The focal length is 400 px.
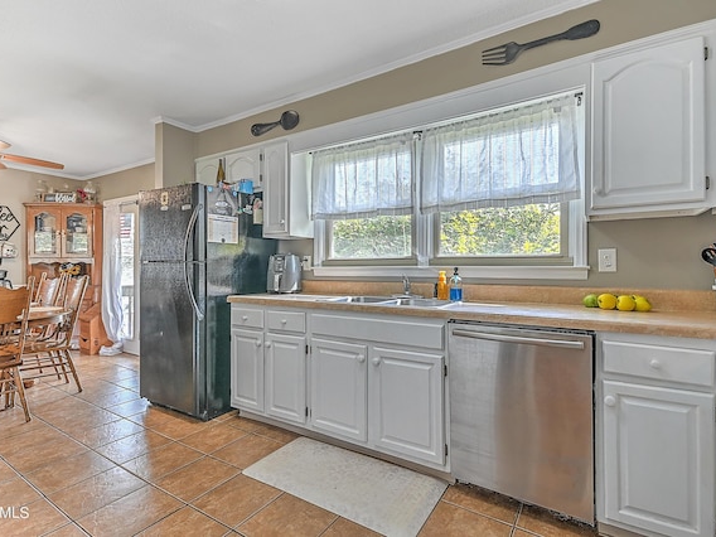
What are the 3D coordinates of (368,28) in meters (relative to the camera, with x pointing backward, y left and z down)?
(-2.36, -0.06, -1.42)

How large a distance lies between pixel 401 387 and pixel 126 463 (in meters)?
1.60

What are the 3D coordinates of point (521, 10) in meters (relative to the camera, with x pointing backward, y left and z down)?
(-2.18, -0.90, -1.42)

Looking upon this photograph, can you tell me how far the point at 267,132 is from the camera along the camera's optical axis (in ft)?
11.3

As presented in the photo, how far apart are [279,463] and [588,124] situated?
2425 millimetres

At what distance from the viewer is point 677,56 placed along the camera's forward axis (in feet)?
5.73

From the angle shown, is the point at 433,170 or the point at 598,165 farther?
the point at 433,170

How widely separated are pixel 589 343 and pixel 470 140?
142cm

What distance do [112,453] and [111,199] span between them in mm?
4218

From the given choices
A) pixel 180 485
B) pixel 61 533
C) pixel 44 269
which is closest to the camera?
pixel 61 533

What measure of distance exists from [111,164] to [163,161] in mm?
2280

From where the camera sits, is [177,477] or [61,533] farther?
[177,477]

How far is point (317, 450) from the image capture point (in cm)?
239

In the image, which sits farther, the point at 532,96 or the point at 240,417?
the point at 240,417

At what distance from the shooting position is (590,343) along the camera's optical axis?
1.59 meters

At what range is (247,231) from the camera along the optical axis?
3.20 meters

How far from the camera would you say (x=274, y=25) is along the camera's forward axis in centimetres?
234

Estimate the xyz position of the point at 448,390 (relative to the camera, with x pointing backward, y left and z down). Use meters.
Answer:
(-1.96, -0.45, 0.60)

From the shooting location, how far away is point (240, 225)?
10.3ft

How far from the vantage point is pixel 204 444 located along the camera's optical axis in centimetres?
252

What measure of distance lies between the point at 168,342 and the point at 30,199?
403 cm

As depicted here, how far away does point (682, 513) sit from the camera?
144 centimetres

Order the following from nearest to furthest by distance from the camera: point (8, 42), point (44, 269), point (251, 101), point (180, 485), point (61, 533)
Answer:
point (61, 533), point (180, 485), point (8, 42), point (251, 101), point (44, 269)
